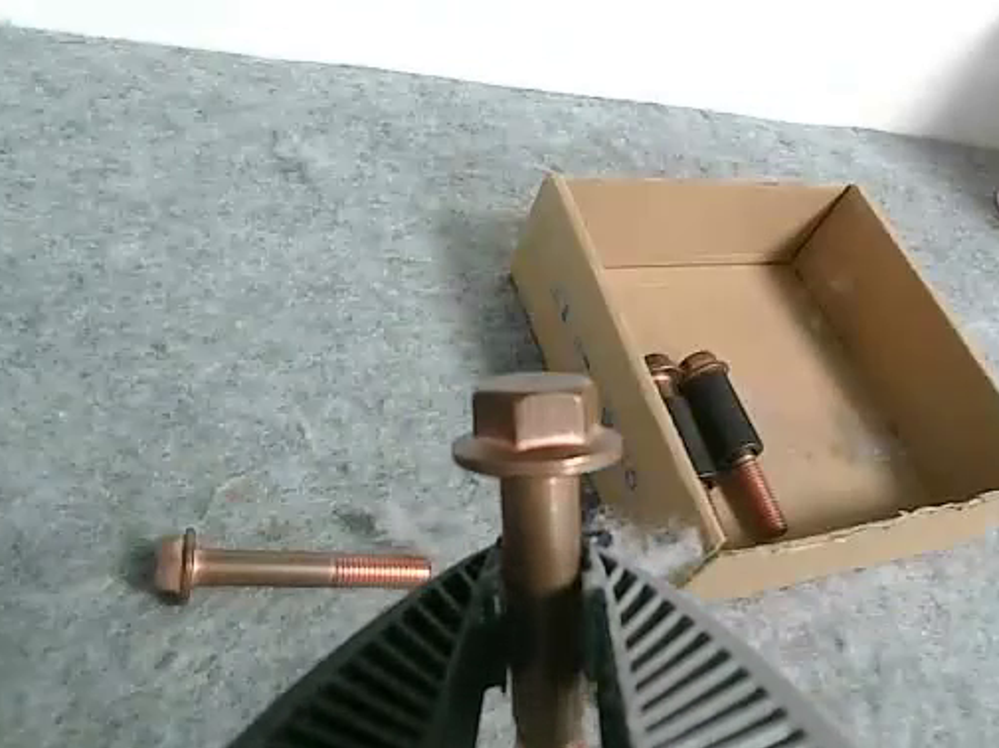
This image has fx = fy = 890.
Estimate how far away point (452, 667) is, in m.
0.10
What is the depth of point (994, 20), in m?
0.48
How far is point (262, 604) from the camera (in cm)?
24.9
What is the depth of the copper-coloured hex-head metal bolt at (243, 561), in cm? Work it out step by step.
Physical size ≈ 6.2 cm
Edge pixels: (156, 566), (389, 554)
Size in the image = √((389 − 156)² + (566 − 554)²) = 233 px
Depth = focal length × physical size / size in the image = 890 × 6.2 / 233 = 23.7 cm
